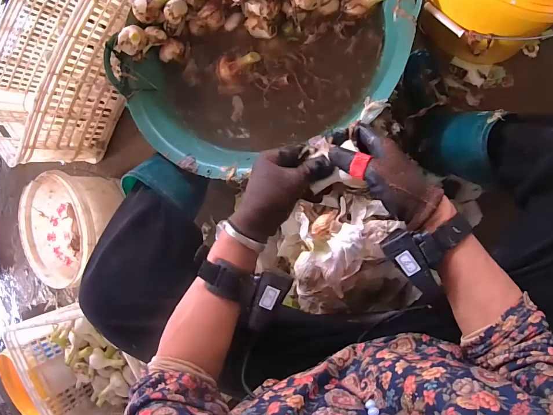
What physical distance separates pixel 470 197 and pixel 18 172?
1.40m

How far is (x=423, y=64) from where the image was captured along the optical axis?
1.880ft

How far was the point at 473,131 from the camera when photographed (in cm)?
42.4

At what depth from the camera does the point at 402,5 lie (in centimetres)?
48.2

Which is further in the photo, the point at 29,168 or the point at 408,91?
the point at 29,168

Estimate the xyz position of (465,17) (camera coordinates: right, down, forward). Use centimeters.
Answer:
(28.2, -28.6, 42.8)

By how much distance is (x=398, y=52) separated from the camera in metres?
0.49

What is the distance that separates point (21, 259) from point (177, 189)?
38.38 inches

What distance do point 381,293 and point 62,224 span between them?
79.4cm

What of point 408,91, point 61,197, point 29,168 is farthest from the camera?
point 29,168

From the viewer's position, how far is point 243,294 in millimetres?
377

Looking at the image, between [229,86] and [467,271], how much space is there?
522mm

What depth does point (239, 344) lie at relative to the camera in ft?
1.29

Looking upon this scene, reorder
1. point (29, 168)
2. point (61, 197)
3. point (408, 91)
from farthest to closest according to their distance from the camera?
point (29, 168) → point (61, 197) → point (408, 91)

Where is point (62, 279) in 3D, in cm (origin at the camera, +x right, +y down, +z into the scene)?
(-51.0, 17.9, 72.4)

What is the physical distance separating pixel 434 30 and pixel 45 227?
100.6cm

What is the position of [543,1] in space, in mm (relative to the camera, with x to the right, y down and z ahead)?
(309, -237, 276)

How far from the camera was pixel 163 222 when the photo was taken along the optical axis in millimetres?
505

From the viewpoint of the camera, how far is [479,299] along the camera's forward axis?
310 millimetres

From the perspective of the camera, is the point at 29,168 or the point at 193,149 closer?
the point at 193,149

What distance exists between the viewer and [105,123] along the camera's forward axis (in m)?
0.81

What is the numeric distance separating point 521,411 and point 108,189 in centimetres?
79.9
